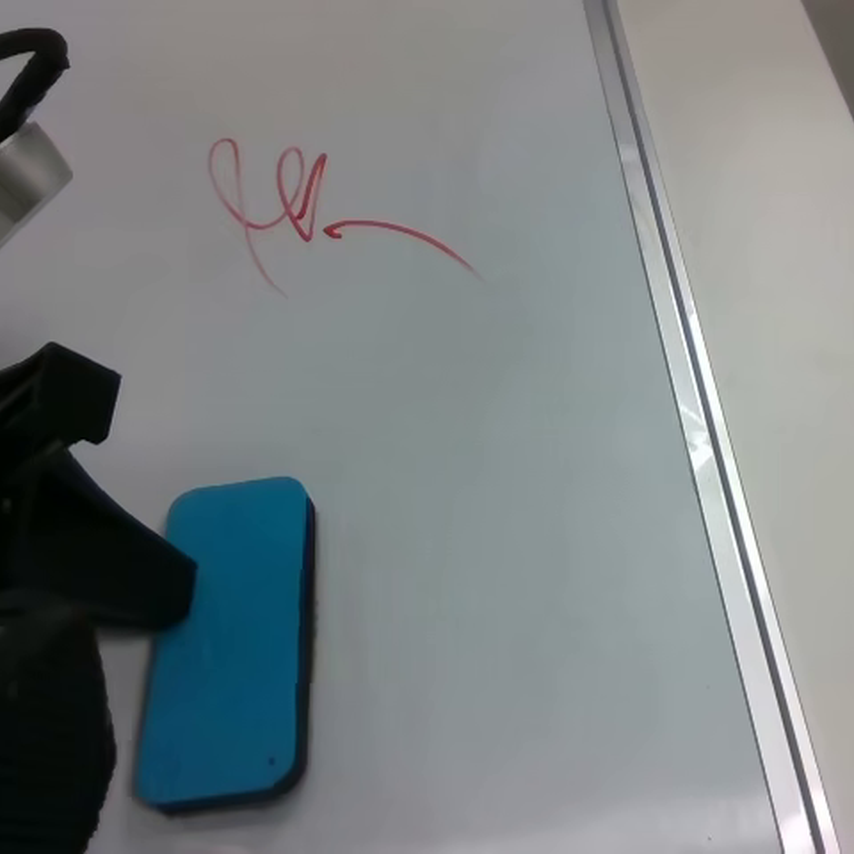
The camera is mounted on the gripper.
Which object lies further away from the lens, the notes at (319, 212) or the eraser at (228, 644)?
the notes
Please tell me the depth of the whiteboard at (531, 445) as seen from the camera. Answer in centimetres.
approx. 45.2 centimetres
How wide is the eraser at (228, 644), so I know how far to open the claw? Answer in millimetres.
approx. 56 millimetres
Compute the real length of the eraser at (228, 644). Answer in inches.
approx. 4.9 inches
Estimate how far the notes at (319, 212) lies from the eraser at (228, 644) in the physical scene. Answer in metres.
approx. 0.234 metres
